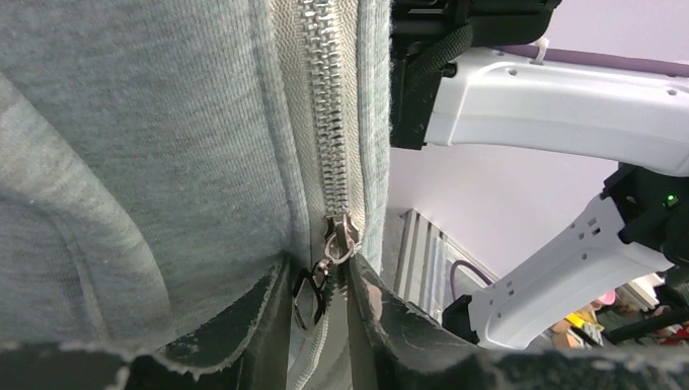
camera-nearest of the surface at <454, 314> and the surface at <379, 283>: the surface at <379, 283>
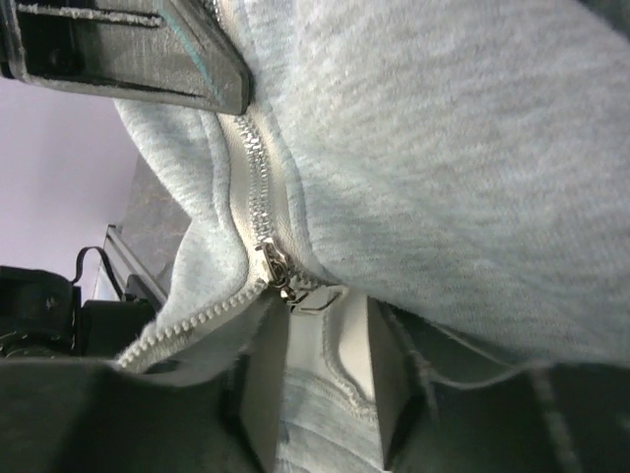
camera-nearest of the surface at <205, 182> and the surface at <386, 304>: the surface at <386, 304>
